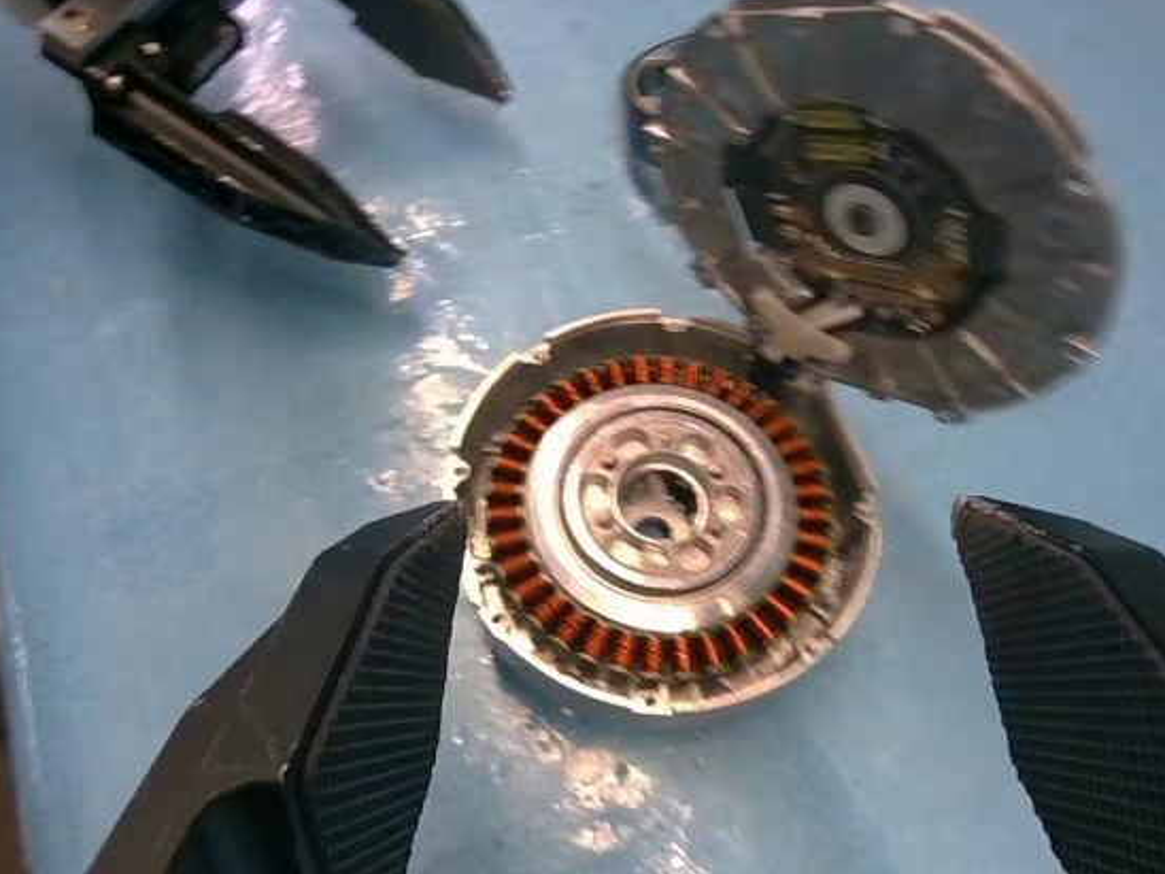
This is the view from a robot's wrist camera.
The lid located at <879, 183> — how wide is it in reality? A rough figure will do.

0.09 metres.

What distance is the lid located at <879, 183> from the camera at? A rough figure will do.

0.16 metres.

